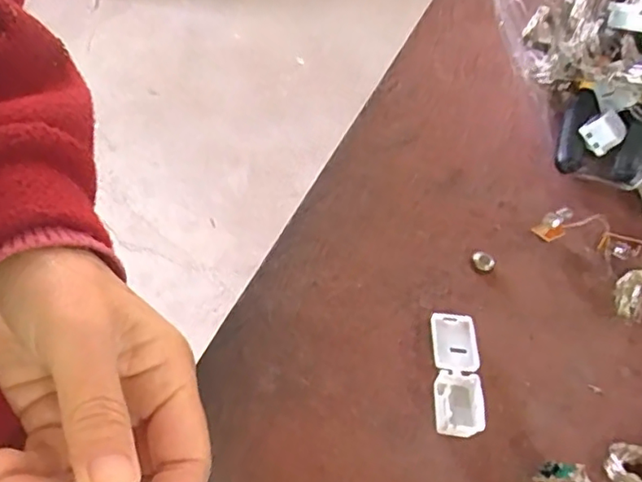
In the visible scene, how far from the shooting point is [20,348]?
22.6 cm

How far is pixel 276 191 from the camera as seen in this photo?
4.042 ft

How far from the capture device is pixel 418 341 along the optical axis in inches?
11.35

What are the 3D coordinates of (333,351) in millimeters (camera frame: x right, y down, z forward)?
(6, 53, 282)

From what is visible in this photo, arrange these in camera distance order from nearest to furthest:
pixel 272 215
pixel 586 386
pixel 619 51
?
pixel 586 386 → pixel 619 51 → pixel 272 215

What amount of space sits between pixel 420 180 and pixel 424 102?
6.0 centimetres

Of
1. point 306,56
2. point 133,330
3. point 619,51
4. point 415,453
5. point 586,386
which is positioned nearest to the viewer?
point 133,330

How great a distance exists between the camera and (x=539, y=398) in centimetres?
28.3

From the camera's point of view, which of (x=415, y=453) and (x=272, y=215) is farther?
(x=272, y=215)

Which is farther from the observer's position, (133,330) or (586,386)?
(586,386)

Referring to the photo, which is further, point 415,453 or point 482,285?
point 482,285

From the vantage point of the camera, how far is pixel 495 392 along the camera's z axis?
28.1cm

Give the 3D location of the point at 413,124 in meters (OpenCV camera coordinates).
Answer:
(0.057, -0.072, 0.365)

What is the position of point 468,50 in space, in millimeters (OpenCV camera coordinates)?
(98, -127, 397)

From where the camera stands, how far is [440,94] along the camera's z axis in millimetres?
378

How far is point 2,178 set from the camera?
0.742 feet

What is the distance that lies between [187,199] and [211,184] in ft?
0.200

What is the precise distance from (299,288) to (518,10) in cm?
22.3

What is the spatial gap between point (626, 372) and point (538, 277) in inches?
2.38

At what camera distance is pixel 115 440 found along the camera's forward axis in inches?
7.24

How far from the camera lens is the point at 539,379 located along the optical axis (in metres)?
0.288

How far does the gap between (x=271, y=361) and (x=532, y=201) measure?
175 mm

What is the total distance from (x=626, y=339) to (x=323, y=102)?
1.111m
